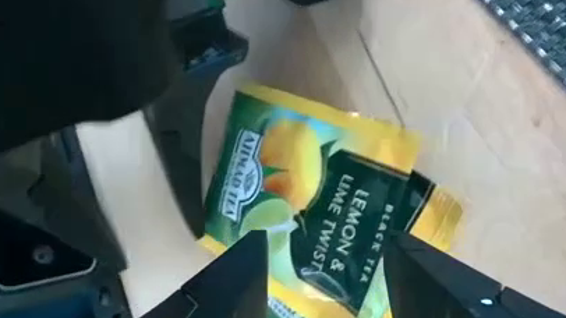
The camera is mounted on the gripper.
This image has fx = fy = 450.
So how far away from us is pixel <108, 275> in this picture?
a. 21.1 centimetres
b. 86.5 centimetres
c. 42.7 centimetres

a. 21.1 centimetres

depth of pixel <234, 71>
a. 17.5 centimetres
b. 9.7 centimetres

a. 17.5 centimetres

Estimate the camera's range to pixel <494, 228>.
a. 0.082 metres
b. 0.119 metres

b. 0.119 metres

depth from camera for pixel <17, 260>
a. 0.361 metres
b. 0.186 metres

b. 0.186 metres

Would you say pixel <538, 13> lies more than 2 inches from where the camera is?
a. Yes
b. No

a. Yes

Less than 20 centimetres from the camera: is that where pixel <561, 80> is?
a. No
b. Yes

b. Yes

